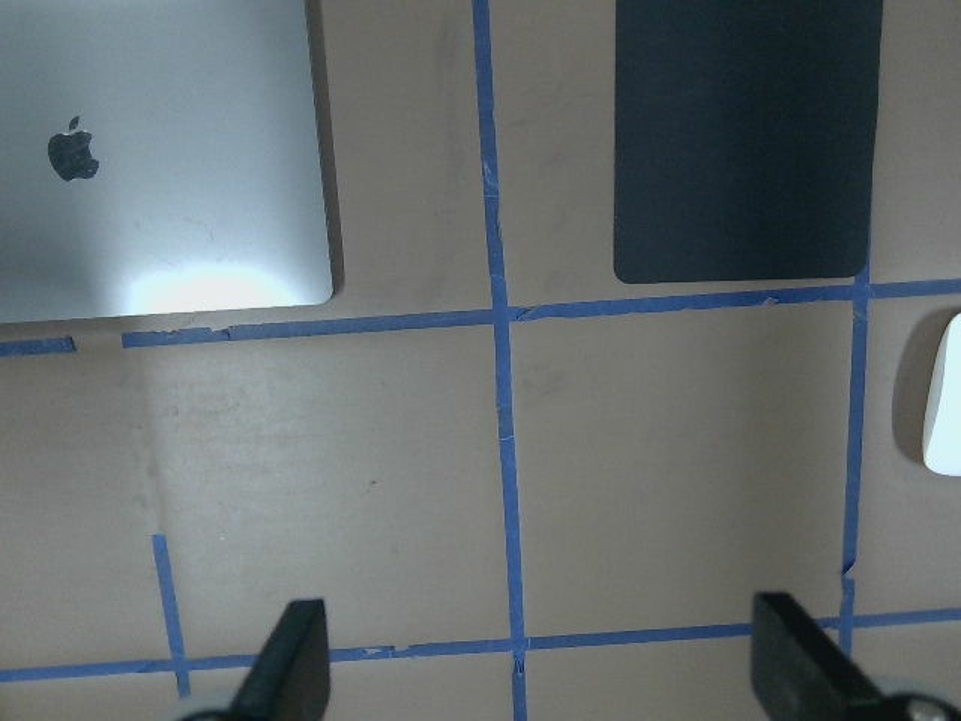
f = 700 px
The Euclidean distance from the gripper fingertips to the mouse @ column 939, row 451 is 42 cm.
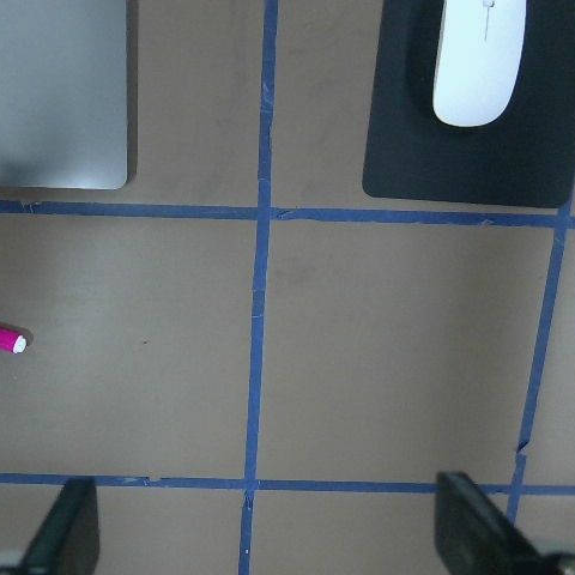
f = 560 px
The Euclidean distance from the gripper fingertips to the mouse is 37 cm.
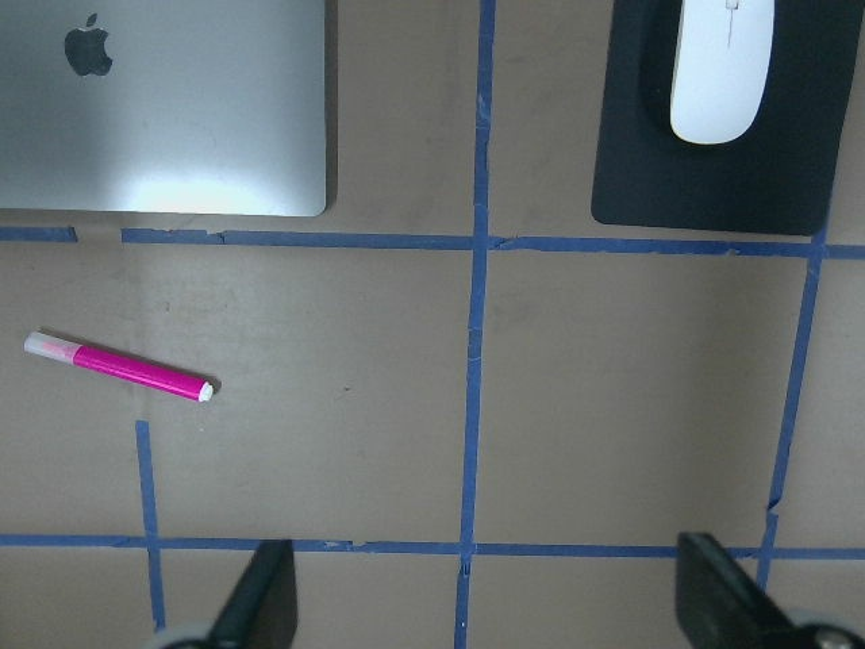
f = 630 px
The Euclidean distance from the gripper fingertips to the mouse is 37 cm.
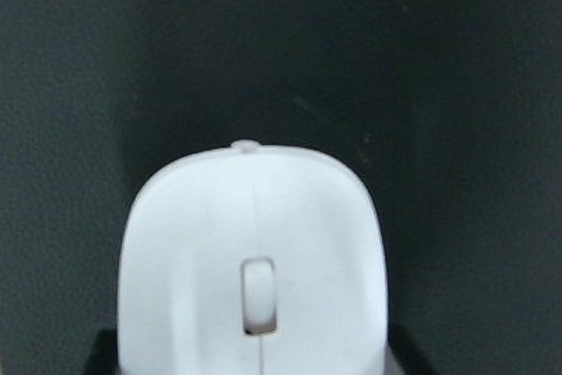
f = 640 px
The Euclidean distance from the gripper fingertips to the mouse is 3 cm.
